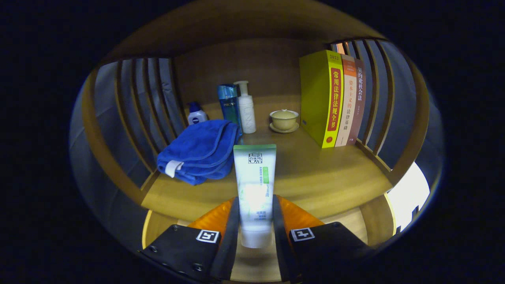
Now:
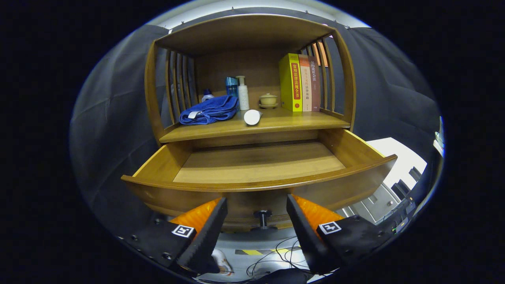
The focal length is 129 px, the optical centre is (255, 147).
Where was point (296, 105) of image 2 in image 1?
[329, 140]
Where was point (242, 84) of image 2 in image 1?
[244, 95]
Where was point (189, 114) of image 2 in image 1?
[166, 167]
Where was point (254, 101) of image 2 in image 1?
[262, 118]
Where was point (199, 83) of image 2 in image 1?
[182, 90]
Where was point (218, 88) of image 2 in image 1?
[209, 98]
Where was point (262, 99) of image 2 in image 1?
[275, 119]
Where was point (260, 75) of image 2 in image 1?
[273, 79]
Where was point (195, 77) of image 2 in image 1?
[176, 83]
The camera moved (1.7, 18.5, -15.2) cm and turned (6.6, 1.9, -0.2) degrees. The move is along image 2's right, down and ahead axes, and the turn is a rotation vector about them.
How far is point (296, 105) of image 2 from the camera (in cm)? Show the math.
Match in image 1: (329, 140)
Lens distortion: too large to triangulate
Depth ~ 43.0 cm
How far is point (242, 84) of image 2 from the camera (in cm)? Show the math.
Match in image 1: (244, 95)
Lens distortion: too large to triangulate
Depth ~ 50.4 cm
